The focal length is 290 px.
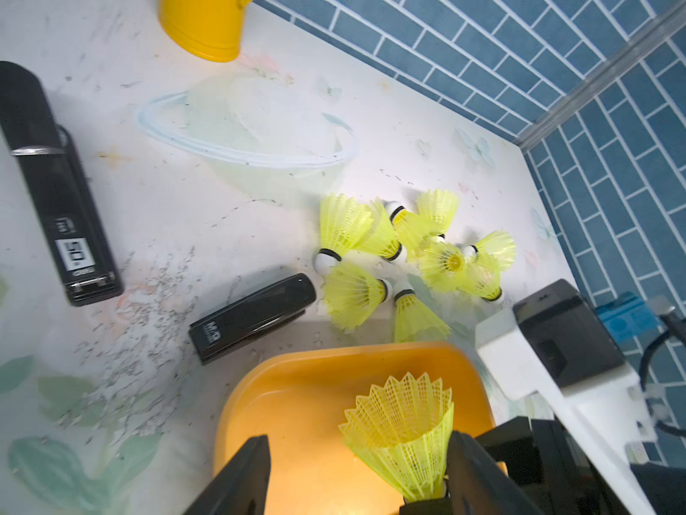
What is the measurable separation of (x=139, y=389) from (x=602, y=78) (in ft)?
3.03

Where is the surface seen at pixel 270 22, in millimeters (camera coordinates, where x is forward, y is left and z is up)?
(474, 110, 338)

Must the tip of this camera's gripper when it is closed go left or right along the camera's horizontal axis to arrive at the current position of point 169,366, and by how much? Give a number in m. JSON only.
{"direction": "left", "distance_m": 0.138}

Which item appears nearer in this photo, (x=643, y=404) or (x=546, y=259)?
(x=643, y=404)

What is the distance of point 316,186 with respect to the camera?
0.37 meters

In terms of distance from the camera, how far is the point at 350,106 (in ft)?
1.57

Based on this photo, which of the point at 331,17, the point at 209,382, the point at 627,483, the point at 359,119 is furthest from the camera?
the point at 331,17

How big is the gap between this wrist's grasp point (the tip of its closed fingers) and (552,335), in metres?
0.08

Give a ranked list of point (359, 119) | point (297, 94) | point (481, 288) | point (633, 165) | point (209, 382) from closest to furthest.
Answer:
point (209, 382) < point (481, 288) < point (297, 94) < point (359, 119) < point (633, 165)

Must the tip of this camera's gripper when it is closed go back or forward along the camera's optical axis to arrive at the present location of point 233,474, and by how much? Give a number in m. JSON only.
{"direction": "back", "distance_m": 0.021}

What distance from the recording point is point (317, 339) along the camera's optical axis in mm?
288

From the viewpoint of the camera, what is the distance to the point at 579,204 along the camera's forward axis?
64.8 cm

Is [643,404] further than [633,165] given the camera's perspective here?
No

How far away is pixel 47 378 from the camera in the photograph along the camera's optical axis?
7.68 inches

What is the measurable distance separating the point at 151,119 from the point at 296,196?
15.5 cm

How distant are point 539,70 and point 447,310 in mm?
560

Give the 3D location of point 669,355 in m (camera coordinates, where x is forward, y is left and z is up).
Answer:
(0.499, -0.617, -0.172)

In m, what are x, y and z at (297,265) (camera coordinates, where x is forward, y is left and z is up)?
(0.312, 0.048, -0.010)

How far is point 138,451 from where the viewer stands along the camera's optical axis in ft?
0.65

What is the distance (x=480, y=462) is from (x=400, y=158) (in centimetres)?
46.7

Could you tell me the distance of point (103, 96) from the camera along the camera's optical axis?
295mm

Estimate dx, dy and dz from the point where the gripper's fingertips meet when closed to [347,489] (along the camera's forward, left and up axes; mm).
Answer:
(147, 1, -132)

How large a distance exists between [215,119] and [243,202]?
0.340 feet

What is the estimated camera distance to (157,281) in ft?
0.81

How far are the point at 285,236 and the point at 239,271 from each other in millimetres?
63

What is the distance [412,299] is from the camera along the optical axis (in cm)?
33.1

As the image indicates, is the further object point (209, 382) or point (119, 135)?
point (119, 135)
